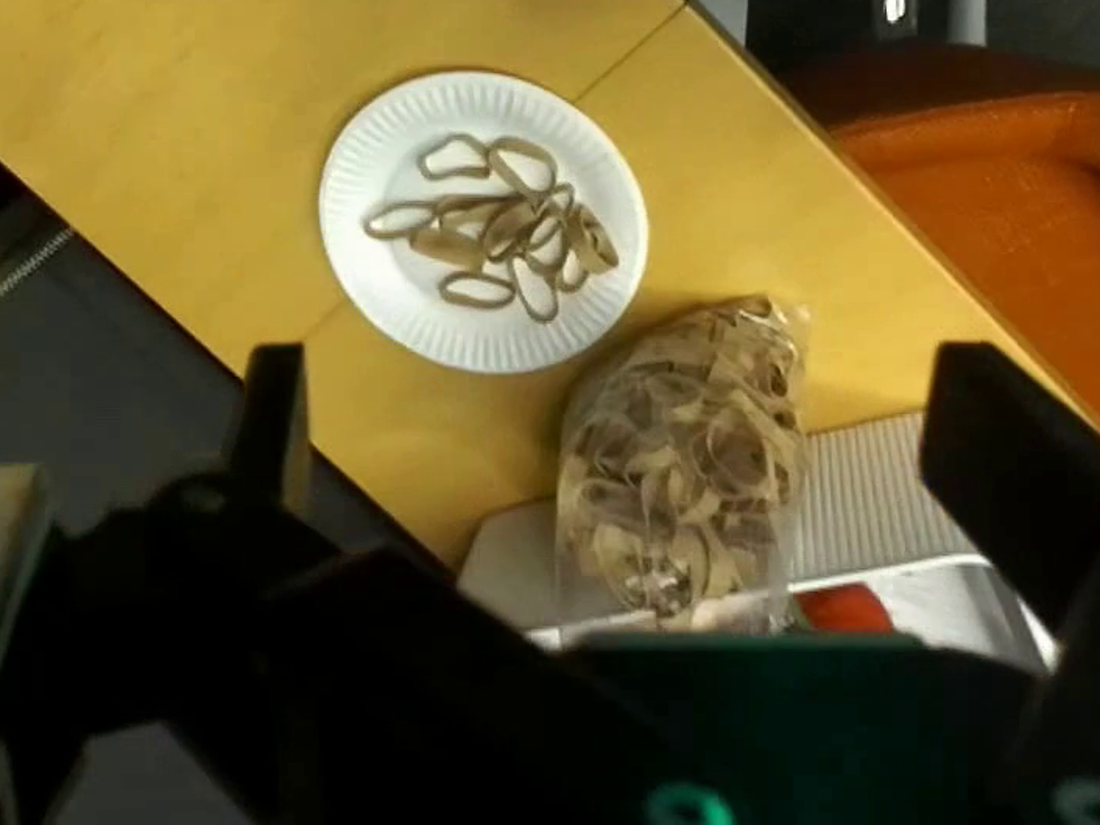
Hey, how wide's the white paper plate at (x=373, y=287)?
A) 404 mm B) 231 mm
B
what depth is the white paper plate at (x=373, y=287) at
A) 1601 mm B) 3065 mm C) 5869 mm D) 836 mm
D
